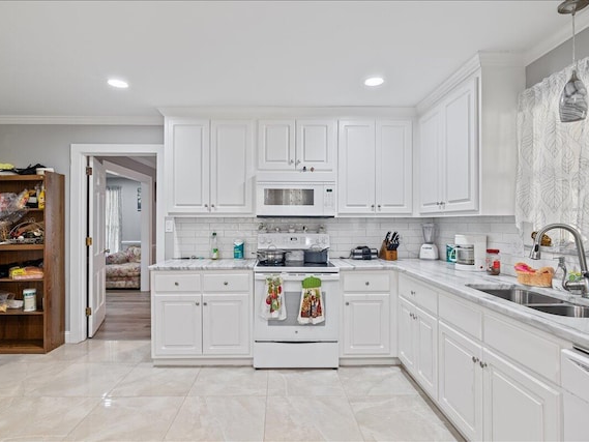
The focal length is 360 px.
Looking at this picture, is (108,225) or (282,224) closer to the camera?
(282,224)

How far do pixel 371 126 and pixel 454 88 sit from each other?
89 centimetres

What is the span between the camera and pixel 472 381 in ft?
6.37

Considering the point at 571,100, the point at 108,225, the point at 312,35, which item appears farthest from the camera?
the point at 108,225

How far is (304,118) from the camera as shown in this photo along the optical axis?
3511mm

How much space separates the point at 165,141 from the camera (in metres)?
3.45

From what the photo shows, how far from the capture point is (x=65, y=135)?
3.80m

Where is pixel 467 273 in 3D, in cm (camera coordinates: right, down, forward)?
(128, 39, 268)

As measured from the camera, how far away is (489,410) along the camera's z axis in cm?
180

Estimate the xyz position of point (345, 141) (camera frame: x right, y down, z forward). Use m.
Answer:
(0.50, -0.79, 3.53)

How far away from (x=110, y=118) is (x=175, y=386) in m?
2.80

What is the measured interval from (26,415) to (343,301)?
8.10 ft

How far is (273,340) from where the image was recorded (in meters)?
3.12

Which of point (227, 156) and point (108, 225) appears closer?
point (227, 156)

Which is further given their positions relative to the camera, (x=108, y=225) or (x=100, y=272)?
(x=108, y=225)

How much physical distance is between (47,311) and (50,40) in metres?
2.59

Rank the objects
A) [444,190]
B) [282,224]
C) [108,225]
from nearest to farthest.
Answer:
[444,190]
[282,224]
[108,225]

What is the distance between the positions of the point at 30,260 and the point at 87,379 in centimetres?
164

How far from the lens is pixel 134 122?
380 centimetres

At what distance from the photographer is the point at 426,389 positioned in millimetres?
2522

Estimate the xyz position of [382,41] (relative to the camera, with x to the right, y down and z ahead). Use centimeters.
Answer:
(55, -112, 224)

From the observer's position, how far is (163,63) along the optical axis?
2.50 metres

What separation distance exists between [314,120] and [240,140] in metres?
0.75
